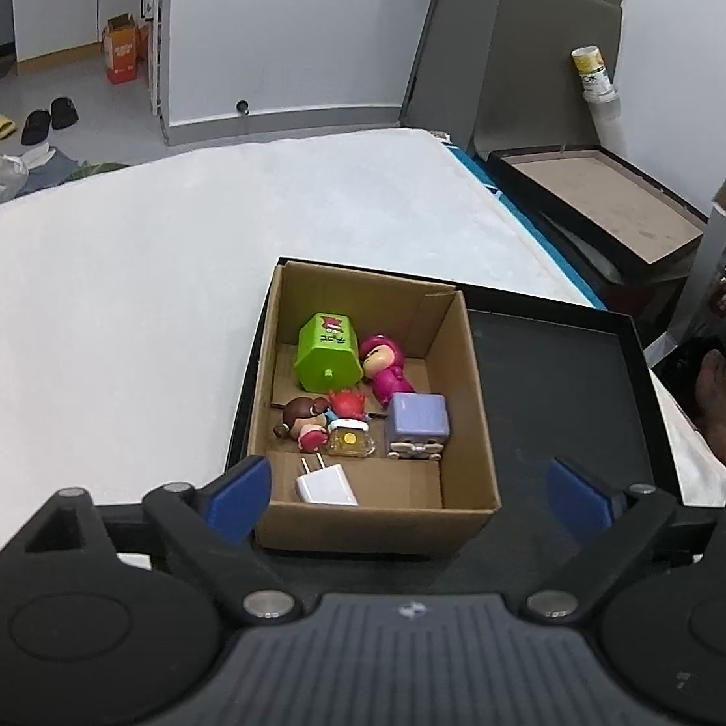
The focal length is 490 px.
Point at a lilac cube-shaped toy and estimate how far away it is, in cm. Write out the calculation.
Location: (417, 418)
Edge pixels: (416, 458), (418, 393)
Size in pixels = sqrt((418 - 416)^2 + (458 - 393)^2) = 65 px
Actual size: about 5.1 cm
Depth = focal length * actual size / size in pixels = 490 * 5.1 / 65 = 38.4 cm
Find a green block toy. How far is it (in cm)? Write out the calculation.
Location: (327, 345)
Edge pixels: (317, 313), (331, 390)
Size in pixels = sqrt((331 - 317)^2 + (390 - 313)^2) = 78 px
Actual size: about 6.5 cm
Depth = focal length * actual size / size in pixels = 490 * 6.5 / 78 = 40.8 cm
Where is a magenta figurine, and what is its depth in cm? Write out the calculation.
Location: (381, 354)
Edge pixels: (366, 378), (404, 359)
Size in pixels = sqrt((404 - 366)^2 + (378 - 359)^2) = 42 px
Actual size: about 3.6 cm
Depth = focal length * actual size / size in pixels = 490 * 3.6 / 42 = 42.0 cm
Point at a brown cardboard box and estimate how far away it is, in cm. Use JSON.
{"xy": [424, 310], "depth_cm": 41.9}
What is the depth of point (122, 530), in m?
0.081
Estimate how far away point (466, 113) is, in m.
1.427
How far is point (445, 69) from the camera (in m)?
1.458
